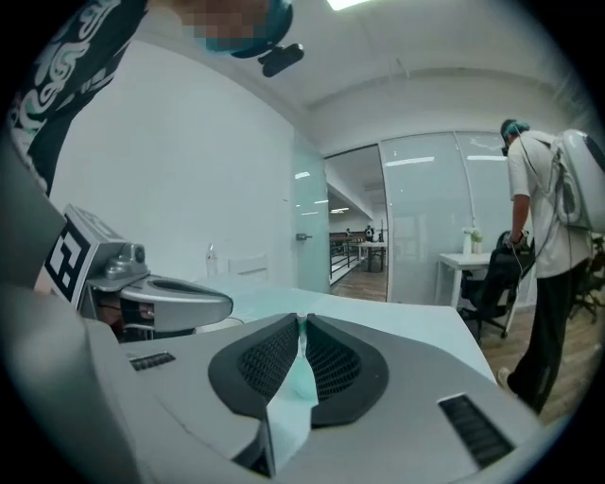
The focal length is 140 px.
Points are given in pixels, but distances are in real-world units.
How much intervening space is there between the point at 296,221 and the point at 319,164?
44.59 inches

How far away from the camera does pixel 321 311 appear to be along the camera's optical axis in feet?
1.415

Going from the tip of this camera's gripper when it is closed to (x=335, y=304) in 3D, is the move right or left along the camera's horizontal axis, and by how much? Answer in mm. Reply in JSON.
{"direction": "right", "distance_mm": 120}

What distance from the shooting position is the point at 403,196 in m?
1.525

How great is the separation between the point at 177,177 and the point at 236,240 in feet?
1.901

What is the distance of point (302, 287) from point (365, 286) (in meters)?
1.585

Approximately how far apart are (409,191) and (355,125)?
132.1 centimetres

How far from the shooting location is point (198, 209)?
77.1 centimetres

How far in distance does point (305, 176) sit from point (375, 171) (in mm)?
1295

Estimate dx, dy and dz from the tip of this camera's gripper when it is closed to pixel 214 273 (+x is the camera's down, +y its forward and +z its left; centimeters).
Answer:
(14.7, 71.7, 56.3)

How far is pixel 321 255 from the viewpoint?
2.019 metres

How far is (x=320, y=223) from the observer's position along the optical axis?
2.001 metres

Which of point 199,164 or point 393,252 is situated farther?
point 393,252

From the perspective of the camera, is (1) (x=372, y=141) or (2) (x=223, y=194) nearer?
(2) (x=223, y=194)

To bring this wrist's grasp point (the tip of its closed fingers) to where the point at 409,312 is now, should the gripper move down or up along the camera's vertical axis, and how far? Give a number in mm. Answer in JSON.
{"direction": "down", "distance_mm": 155}

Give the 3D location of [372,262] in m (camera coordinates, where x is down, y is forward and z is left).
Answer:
(0.579, 3.937, -2.071)

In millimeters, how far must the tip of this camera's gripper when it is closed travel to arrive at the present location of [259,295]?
495

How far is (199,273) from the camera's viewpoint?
2.531 feet

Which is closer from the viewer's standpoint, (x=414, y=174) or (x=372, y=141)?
(x=414, y=174)

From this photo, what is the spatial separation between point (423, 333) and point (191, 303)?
17.26 inches

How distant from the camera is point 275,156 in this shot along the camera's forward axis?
1.315m

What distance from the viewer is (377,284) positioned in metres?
2.664

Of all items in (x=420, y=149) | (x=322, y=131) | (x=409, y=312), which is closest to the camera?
(x=409, y=312)

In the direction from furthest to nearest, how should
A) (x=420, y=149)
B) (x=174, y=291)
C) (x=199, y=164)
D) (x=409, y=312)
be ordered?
1. (x=420, y=149)
2. (x=199, y=164)
3. (x=409, y=312)
4. (x=174, y=291)

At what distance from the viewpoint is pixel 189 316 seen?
99 mm

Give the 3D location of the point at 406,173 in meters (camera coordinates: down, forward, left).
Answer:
(-0.879, 1.469, -1.322)

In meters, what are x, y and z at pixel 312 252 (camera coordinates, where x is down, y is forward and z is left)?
(0.131, 1.818, -0.126)
